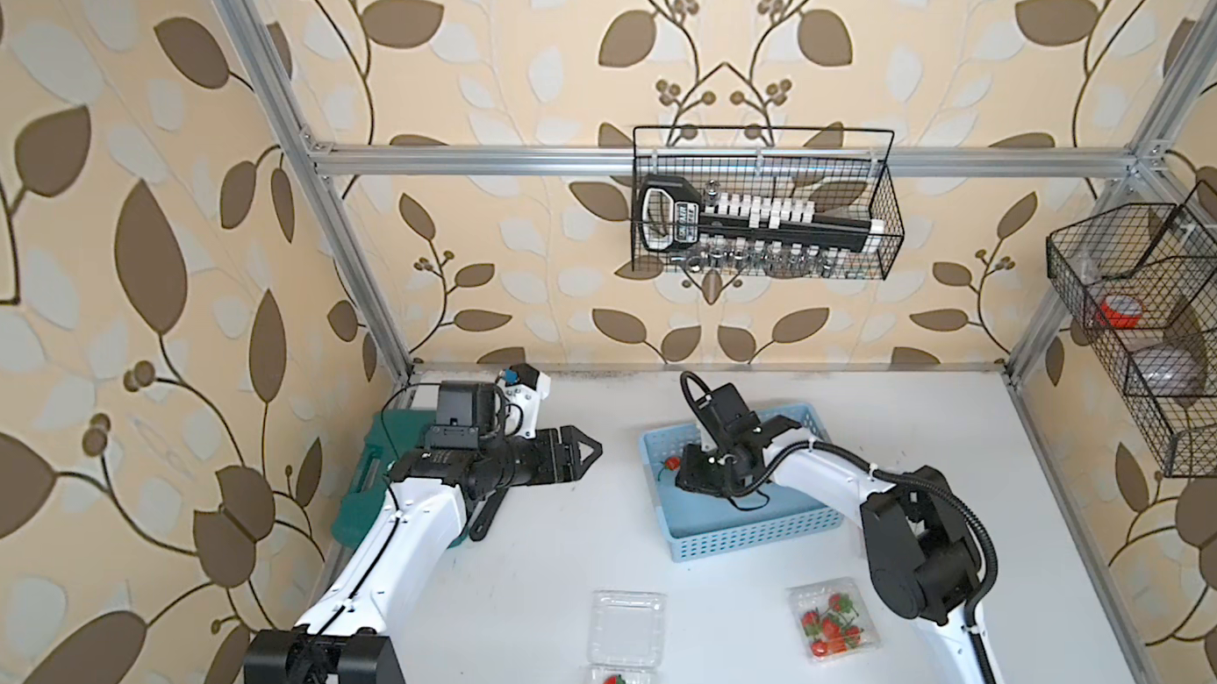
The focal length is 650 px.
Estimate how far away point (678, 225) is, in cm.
87.6
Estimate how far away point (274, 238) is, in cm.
91.9
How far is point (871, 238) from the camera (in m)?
0.852
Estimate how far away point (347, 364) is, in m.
1.142
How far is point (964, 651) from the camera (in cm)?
63.1
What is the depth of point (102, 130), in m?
0.626
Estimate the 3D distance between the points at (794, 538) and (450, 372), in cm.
71.8
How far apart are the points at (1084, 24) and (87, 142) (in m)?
1.125
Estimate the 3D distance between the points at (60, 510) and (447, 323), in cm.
69.0
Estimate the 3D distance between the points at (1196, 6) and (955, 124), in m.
0.289
